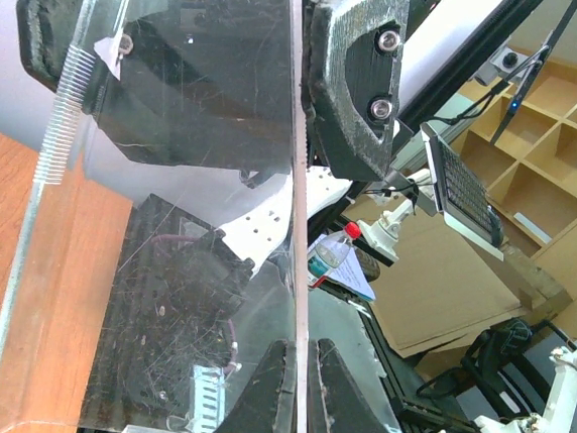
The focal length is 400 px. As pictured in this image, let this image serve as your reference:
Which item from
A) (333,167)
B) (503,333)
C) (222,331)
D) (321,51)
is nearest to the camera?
(321,51)

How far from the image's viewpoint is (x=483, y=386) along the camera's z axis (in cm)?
237.6

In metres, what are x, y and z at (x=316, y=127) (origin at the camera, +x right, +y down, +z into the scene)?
(0.007, -0.022, 0.098)

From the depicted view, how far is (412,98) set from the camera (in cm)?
74.2

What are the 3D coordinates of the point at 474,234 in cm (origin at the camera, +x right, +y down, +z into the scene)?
(35.4, 3.5, 74.2)

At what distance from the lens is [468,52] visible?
0.696 m

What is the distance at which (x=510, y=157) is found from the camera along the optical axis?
3881 millimetres

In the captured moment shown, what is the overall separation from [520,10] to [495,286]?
243.7 centimetres

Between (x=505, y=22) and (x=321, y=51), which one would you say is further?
(x=505, y=22)

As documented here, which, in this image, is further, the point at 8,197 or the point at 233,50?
the point at 8,197

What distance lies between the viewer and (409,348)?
2873 mm

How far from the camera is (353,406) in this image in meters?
0.061

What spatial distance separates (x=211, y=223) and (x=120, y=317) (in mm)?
34

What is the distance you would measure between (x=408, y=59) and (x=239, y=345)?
72.0 cm

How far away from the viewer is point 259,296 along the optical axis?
101 mm

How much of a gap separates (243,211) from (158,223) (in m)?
0.022

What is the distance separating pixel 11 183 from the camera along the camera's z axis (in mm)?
516

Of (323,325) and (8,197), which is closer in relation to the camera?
(8,197)

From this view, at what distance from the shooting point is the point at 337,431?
0.180 ft

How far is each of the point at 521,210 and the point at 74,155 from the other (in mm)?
4286

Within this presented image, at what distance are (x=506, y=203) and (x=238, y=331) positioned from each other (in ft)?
14.311

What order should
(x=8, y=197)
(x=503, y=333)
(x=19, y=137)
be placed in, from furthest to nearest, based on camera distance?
(x=503, y=333) → (x=19, y=137) → (x=8, y=197)

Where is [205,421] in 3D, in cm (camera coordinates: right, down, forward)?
(-2.2, 5.4, 10.3)
